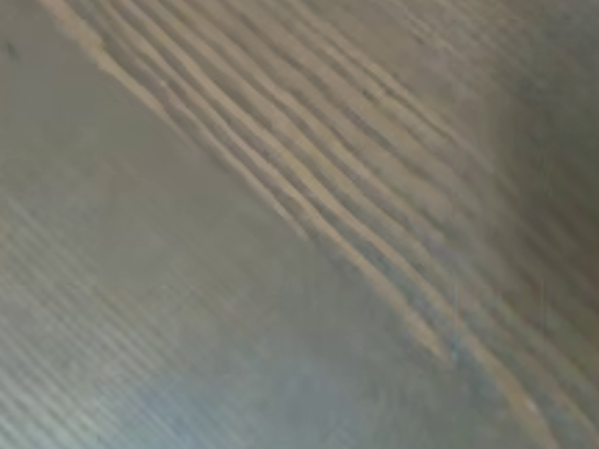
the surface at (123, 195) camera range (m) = 0.39
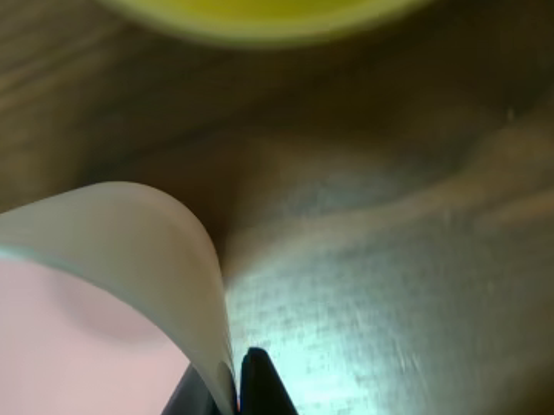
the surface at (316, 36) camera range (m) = 0.13
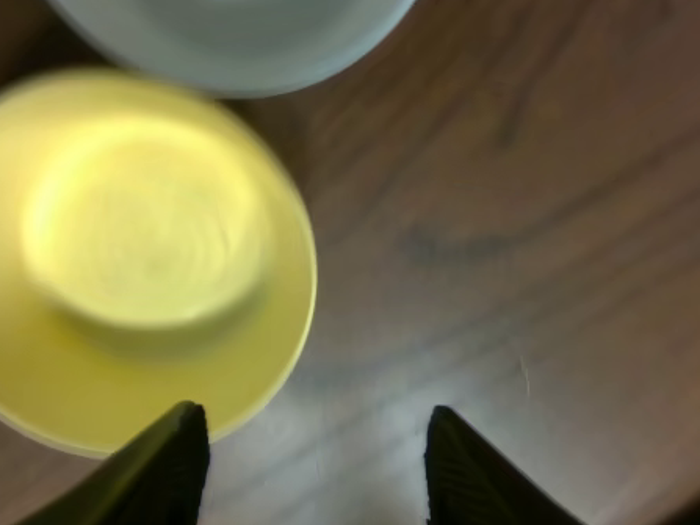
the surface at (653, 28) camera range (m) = 0.20
